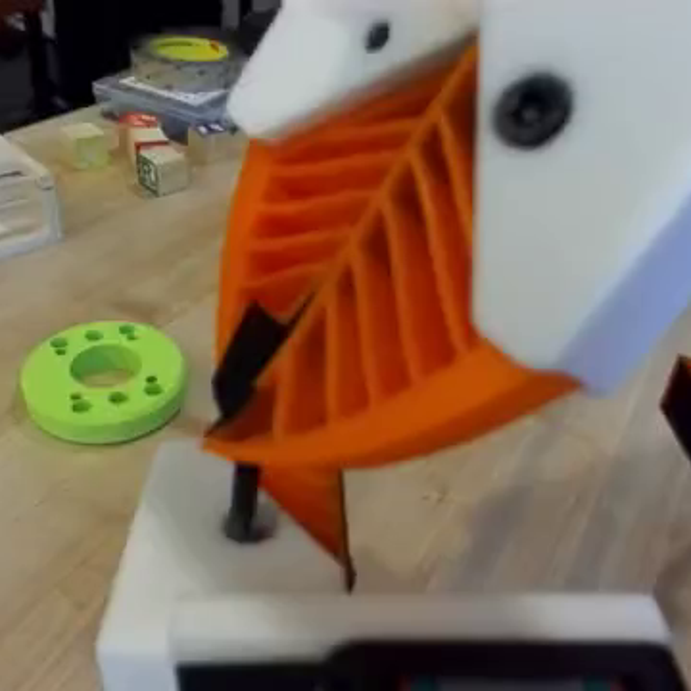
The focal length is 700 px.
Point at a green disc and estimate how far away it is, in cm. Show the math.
Pixel: (104, 373)
Edges: (22, 383), (185, 383)
Size in the image = 185 - 22 = 163 px
Actual size ≈ 8.6 cm
Depth = focal length · actual size / size in the image = 700 · 8.6 / 163 = 36.9 cm
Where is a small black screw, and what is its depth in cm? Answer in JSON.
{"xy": [534, 102], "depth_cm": 10.6}
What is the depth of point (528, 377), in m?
0.109
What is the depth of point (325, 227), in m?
0.155
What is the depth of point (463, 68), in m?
0.125
